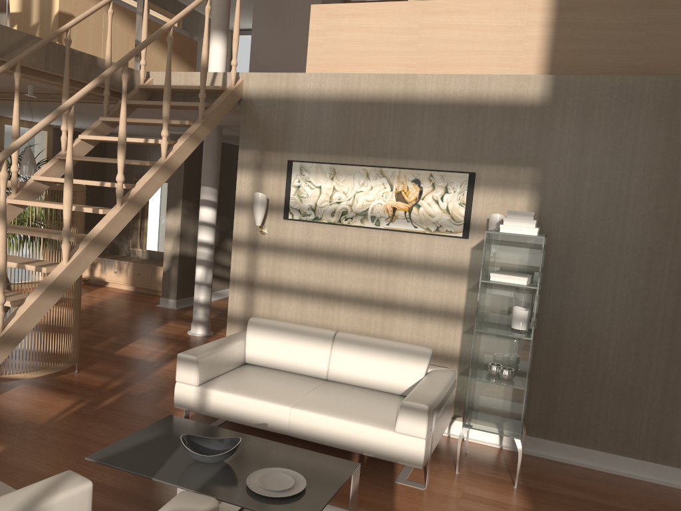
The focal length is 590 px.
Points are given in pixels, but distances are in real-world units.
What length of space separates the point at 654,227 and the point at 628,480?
1712mm

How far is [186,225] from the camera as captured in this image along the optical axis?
8131 millimetres

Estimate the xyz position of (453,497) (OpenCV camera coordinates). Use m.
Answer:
(0.68, 1.46, 3.55)

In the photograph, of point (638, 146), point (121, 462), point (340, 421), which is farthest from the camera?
point (638, 146)

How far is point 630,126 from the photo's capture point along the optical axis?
155 inches

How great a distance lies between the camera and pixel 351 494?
10.3 ft

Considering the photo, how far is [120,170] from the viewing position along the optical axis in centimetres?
378

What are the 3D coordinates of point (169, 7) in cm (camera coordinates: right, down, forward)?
(-313, -452, 1077)

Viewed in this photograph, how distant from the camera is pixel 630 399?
13.3 ft

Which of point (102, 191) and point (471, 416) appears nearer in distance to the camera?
point (471, 416)

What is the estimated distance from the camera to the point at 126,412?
4395 mm

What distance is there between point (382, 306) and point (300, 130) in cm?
157

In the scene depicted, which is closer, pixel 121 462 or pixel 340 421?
pixel 121 462

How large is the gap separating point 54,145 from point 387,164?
20.7 feet

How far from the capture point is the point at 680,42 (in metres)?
3.98

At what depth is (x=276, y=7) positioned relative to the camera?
346 inches

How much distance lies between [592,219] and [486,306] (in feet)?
3.10

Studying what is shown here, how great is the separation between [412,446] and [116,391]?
2.62 m

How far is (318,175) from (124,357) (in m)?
2.70

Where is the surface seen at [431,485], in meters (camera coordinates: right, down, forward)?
(0.57, 1.43, 3.68)

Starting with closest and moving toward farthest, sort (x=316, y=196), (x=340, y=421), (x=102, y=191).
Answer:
(x=340, y=421) < (x=316, y=196) < (x=102, y=191)

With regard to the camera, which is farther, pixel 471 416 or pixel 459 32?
pixel 459 32

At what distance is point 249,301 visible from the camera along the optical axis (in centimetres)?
509
